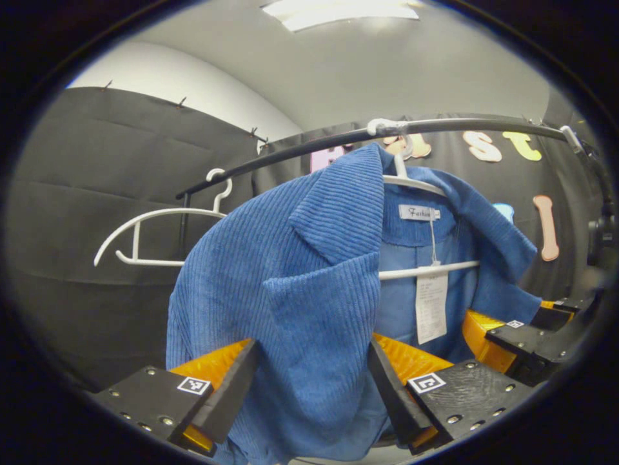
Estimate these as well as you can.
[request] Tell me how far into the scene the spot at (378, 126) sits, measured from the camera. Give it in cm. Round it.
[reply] 20
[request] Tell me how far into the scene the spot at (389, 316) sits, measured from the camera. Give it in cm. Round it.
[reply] 17
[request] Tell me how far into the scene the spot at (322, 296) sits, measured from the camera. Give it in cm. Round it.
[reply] 12
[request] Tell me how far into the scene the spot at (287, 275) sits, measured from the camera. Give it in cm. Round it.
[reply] 13
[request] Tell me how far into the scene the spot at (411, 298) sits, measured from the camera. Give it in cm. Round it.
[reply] 18
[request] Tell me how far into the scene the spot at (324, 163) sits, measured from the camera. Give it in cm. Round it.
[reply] 102
